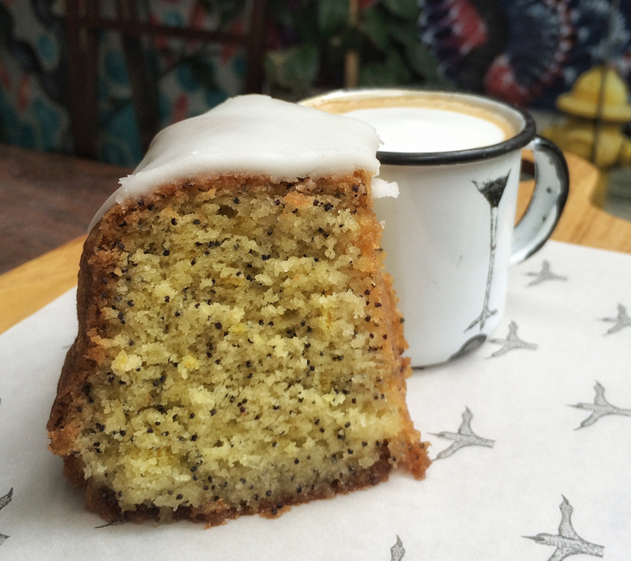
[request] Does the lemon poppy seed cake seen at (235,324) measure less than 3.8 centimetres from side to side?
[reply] No
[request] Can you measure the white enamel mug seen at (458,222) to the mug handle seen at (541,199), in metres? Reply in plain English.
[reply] Straight-line distance, the white enamel mug seen at (458,222) to the mug handle seen at (541,199): 0.058 metres.
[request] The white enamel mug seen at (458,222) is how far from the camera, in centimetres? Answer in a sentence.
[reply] The distance from the camera to the white enamel mug seen at (458,222) is 25.8 centimetres.
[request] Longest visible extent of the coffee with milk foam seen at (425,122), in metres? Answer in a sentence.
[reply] In real life, the coffee with milk foam seen at (425,122) is about 0.066 metres long.
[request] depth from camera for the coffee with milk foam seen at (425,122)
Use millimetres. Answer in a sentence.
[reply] In this image, the depth of the coffee with milk foam seen at (425,122) is roughly 276 millimetres.
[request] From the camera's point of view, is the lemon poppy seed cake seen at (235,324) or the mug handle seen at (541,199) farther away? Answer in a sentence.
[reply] Given the mug handle seen at (541,199) and the lemon poppy seed cake seen at (235,324), the farther one from the lens is the mug handle.
